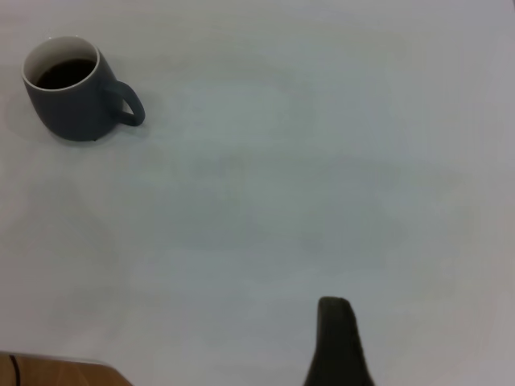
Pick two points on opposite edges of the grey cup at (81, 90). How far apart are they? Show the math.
True span ≈ 10.1 cm
Edge pixels: (43, 123), (110, 67)
Span in the image = √((110 - 43)² + (123 - 67)²) = 87 px
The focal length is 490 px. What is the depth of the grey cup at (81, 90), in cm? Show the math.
Depth = focal length · true span / span in the image = 490 · 10.1 / 87 = 56.9 cm
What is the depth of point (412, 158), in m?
0.565
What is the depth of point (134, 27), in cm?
66.7
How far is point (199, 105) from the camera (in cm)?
60.2
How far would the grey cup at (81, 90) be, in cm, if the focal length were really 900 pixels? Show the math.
Depth = focal length · true span / span in the image = 900 · 10.1 / 87 = 104.5 cm
